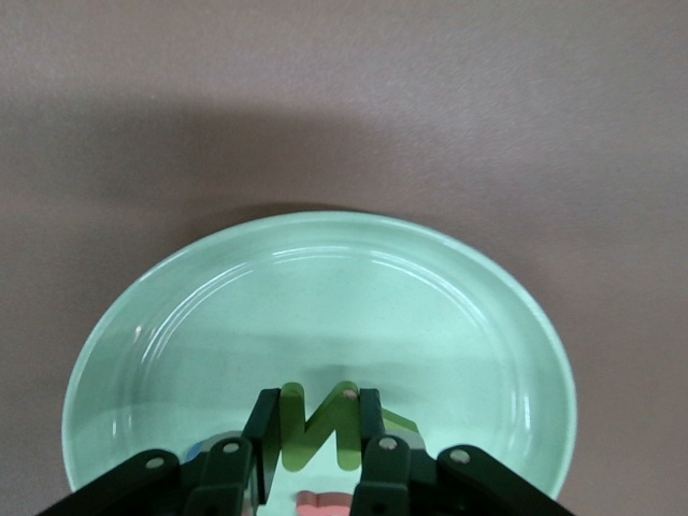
### What depth would a depth sensor at the camera report for point column 474, row 113? Give it in cm. Round it. Say it as you would aloud.
fifteen centimetres

### Which of these is closer to the viewer: point column 181, row 198 or point column 410, row 452?
point column 410, row 452

### What's the length of the vector from point column 17, row 312 to point column 181, row 198? Give it in cm. Round it. Say it as you would aloud.
eight centimetres

